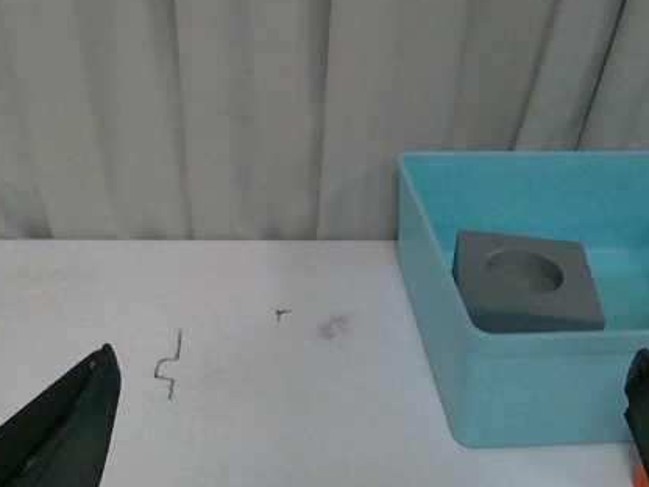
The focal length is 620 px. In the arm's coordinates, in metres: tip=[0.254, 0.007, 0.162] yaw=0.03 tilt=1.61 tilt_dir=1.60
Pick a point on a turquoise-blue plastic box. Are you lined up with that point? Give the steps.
Turquoise-blue plastic box: pixel (537, 397)
Going straight down, the gripper lands: below the picture
Offset right in the picture ≈ 0.138 m
Offset up in the picture ≈ 0.197 m
Picture right, in the arm's axes = (cos(yaw), sin(yaw)) = (cos(0.03), sin(0.03)) = (1.000, 0.030)
Picture up, in the arm's axes = (-sin(yaw), cos(yaw)) = (-0.030, 1.000)
Move = offset right × picture right + offset up × picture up = 0.138 × (1.000, 0.030) + 0.197 × (-0.030, 1.000) = (0.132, 0.201) m
Target = tip + move = (0.254, 0.007) + (0.132, 0.201) = (0.386, 0.208) m
Length of the move = √(0.132² + 0.201²) = 0.240 m
Lined up (within 0.02 m)? 0.240 ≥ 0.02, so no
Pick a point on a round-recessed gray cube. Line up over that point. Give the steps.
Round-recessed gray cube: pixel (528, 283)
Going straight down, the gripper lands: below the picture
Offset right in the picture ≈ 0.153 m
Offset up in the picture ≈ 0.281 m
Picture right, in the arm's axes = (cos(yaw), sin(yaw)) = (cos(0.03), sin(0.03)) = (1.000, 0.030)
Picture up, in the arm's axes = (-sin(yaw), cos(yaw)) = (-0.030, 1.000)
Move = offset right × picture right + offset up × picture up = 0.153 × (1.000, 0.030) + 0.281 × (-0.030, 1.000) = (0.145, 0.286) m
Target = tip + move = (0.254, 0.007) + (0.145, 0.286) = (0.399, 0.293) m
Length of the move = √(0.145² + 0.286²) = 0.321 m
Already lined up (within 0.02 m)? 0.321 ≥ 0.02, so no
